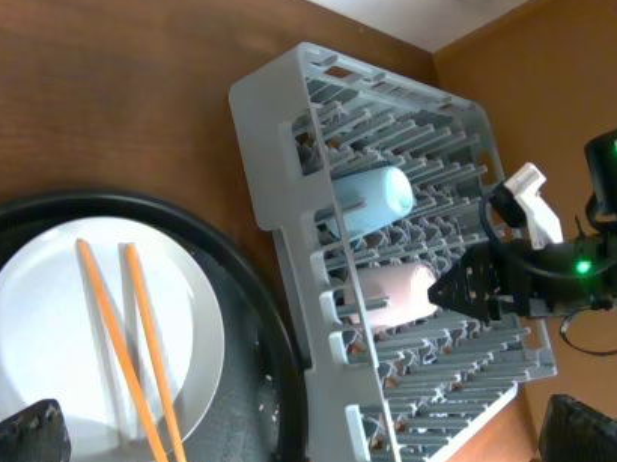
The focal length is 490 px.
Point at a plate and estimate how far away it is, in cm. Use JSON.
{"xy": [44, 348], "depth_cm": 33.9}
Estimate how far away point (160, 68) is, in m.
0.478
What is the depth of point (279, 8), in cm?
64.6
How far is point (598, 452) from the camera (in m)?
0.077
